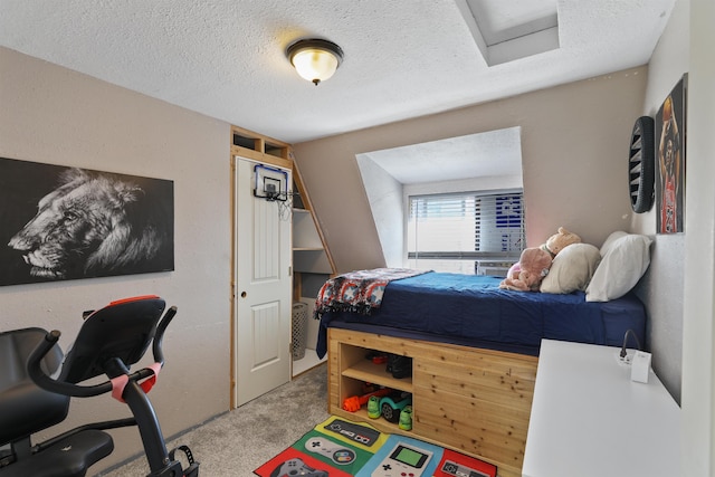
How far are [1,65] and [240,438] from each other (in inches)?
101

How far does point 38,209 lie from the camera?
175 centimetres

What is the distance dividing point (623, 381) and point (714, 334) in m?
1.19

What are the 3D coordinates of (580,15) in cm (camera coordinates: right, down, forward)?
(96, -96, 142)

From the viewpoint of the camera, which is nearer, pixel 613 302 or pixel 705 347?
pixel 705 347

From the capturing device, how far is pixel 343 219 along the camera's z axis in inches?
139

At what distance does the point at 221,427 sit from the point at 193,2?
106 inches

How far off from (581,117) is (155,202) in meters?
2.83

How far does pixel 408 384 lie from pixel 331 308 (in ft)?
2.65

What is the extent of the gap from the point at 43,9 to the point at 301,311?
3.18m

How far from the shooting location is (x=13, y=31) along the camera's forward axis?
1.52 metres

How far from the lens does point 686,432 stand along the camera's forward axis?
47 centimetres

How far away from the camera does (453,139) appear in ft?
8.53

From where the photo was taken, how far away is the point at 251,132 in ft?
9.70

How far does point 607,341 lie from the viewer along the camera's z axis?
5.79 feet

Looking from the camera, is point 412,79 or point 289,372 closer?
point 412,79

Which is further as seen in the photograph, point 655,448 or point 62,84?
point 62,84

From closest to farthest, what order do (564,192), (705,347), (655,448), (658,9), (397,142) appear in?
1. (705,347)
2. (655,448)
3. (658,9)
4. (564,192)
5. (397,142)

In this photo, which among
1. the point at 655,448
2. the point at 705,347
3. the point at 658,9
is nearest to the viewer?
the point at 705,347

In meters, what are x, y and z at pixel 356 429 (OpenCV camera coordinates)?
(0.00, 1.42, 2.47)

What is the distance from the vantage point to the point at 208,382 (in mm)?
2600

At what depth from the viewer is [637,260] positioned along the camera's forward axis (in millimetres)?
1679

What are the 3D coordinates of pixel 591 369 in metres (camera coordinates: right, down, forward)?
(1.01, 0.56, 1.43)
